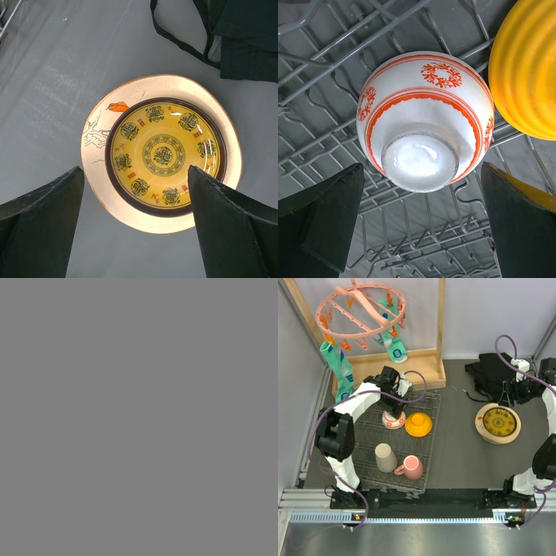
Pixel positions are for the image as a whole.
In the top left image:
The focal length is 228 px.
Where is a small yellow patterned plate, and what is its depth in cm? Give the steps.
Position in the image: (163, 155)
Edge pixels: (123, 198), (204, 112)
Size in the image = sqrt((204 - 123)**2 + (198 - 112)**2) = 118 px
Real size ~ 15.1 cm
Distance from the camera = focal length * real size / size in the image = 228 * 15.1 / 118 = 29.2 cm
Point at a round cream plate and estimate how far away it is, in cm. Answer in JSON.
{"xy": [101, 144], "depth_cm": 31.1}
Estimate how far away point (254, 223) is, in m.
0.066
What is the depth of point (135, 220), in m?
0.302
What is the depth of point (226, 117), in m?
0.258
